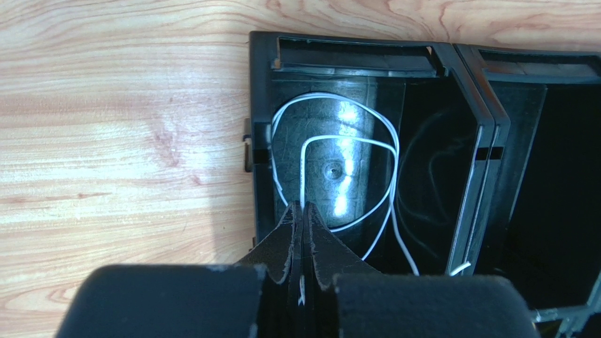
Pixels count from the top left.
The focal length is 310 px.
[request] What is the depth value of the point at (x=435, y=52)? Roughly is fine. Say it as you would aloud.
[reply] Eighteen centimetres.
[request] From this vantage point, how far off is the point at (x=179, y=295)? Roughly is fine. Say it as you would aloud.
[reply] Three centimetres.
[request] Measure how far the point at (x=492, y=38) and the point at (x=316, y=256) are from each other. Roughly is fine. Say it as you would aloud.
[reply] Twenty-two centimetres.
